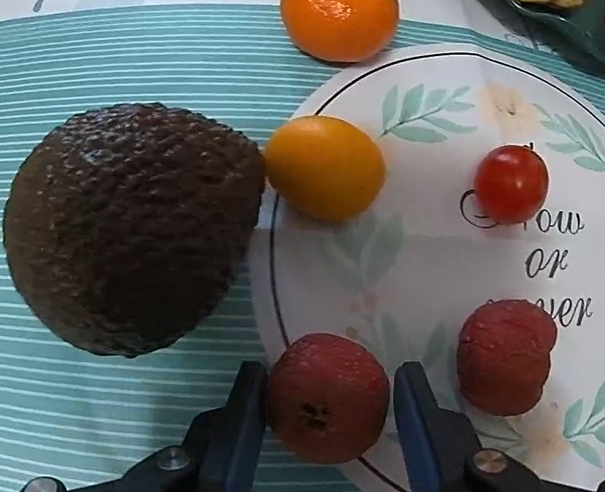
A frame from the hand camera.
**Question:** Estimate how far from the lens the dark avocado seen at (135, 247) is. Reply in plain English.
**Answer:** The camera is separated from the dark avocado seen at (135, 247) by 3.3 inches.

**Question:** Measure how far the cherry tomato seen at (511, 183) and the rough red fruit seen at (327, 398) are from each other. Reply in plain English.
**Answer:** The Euclidean distance from the cherry tomato seen at (511, 183) to the rough red fruit seen at (327, 398) measures 3.7 inches.

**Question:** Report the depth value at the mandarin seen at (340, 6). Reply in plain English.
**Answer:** The camera sees the mandarin seen at (340, 6) at a depth of 5.6 inches.

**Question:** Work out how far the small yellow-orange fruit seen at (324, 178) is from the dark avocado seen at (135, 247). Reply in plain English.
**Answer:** From the small yellow-orange fruit seen at (324, 178) to the dark avocado seen at (135, 247) it is 2.5 inches.

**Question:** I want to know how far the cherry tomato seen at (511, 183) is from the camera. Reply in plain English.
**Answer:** The cherry tomato seen at (511, 183) sits 5.5 inches from the camera.

